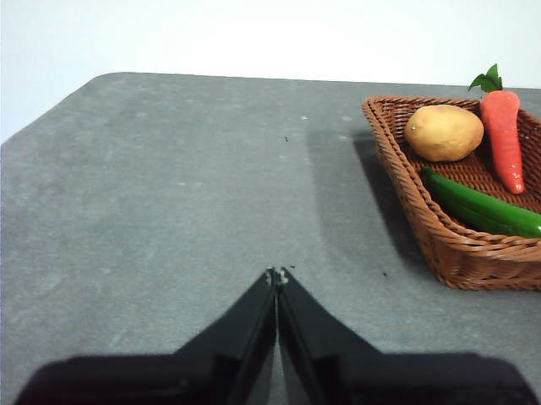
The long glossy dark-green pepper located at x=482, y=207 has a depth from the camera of thirty-two centimetres.
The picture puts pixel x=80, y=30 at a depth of sixty-seven centimetres.
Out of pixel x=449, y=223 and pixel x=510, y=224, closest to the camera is pixel x=449, y=223.
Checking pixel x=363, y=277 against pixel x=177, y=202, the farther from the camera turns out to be pixel x=177, y=202.
